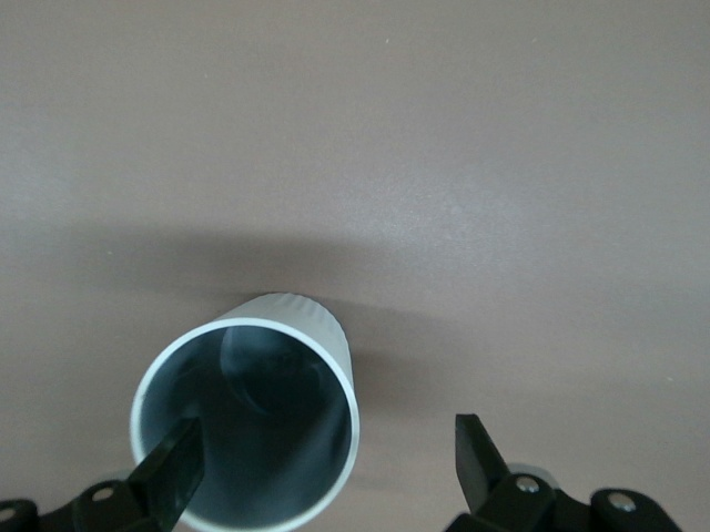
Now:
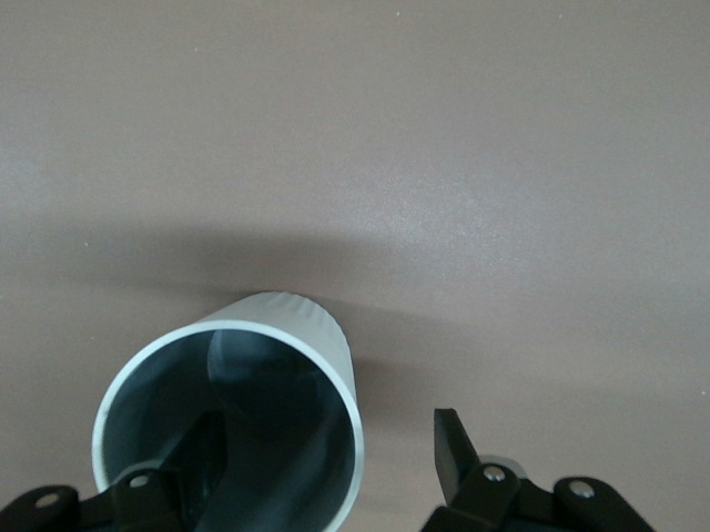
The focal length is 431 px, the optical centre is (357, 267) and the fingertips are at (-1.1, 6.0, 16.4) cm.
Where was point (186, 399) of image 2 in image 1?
[203, 388]
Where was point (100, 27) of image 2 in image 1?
[119, 57]
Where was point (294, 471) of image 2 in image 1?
[299, 450]
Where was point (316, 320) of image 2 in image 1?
[318, 318]
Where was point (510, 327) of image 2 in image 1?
[494, 322]
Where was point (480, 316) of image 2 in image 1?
[466, 312]
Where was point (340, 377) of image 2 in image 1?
[341, 368]
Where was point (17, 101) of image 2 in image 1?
[47, 125]
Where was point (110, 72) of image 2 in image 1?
[129, 97]
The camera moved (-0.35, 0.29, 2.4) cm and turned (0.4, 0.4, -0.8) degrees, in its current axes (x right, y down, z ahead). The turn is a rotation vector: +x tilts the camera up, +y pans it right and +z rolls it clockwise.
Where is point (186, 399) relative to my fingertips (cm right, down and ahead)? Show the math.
Match in image 1: (203, 388)
Lens distortion: small
With the camera's turn undone = (203, 388) rotated by (-0.4, -0.4, 0.8) degrees = (198, 389)
Parallax in x = 198 - 186 = 12 px
Pixels from centre = 198 - 357 = -159 px
Depth = (focal length * move right - pixels from centre * move ahead) / parallax = (431 * (-0.35) - (-159) * 2.4) / 12 = (-150.85 - (-381.6)) / 12 = 230.75 / 12 = 19.2 cm
Right of the camera = (x - centre x) * depth / focal length = (186 - 357) * 19.2 / 431 = -7.6 cm
Down from the camera = (y - centre y) * depth / focal length = (399 - 267) * 19.2 / 431 = 5.9 cm
Offset = (right, down, depth) - fingertips = (-7.6, 5.9, 19.2) - (-1.1, 6.0, 16.4) = (-6.5, -0.1, 2.8) cm
Between the fingers? no
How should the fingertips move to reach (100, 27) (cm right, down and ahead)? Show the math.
Match in image 1: (119, 57)
Lens distortion: small
With the camera's turn undone = (119, 57) rotated by (-0.4, -0.4, 0.8) degrees = (119, 57)
Parallax in y = 57 - 27 = 30 px
Pixels from centre = 57 - 267 = -210 px
Depth = (focal length * move down - pixels from centre * move ahead) / parallax = (431 * 0.29 - (-210) * 2.4) / 30 = (124.99 - (-504)) / 30 = 628.99 / 30 = 21.0 cm
Right of the camera ~ -12.7 cm
Down from the camera ~ -11.9 cm
Offset = (right, down, depth) - fingertips = (-12.7, -11.9, 21.0) - (-1.1, 6.0, 16.4) = (-11.6, -17.9, 4.6) cm
Between the fingers? no
